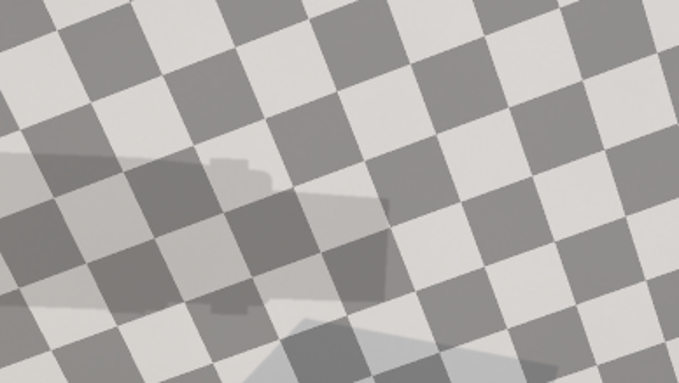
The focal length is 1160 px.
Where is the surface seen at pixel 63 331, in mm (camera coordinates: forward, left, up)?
(192, 46, -23)

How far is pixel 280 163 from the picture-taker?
184mm

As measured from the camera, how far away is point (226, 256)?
0.619ft

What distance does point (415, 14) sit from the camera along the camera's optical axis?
0.580 ft

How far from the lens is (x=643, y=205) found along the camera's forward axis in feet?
0.614

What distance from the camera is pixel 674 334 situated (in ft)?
0.639

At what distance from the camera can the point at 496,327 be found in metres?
0.194

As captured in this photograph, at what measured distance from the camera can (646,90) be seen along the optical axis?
0.181 meters

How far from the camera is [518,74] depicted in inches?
7.08

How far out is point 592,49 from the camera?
17.9cm
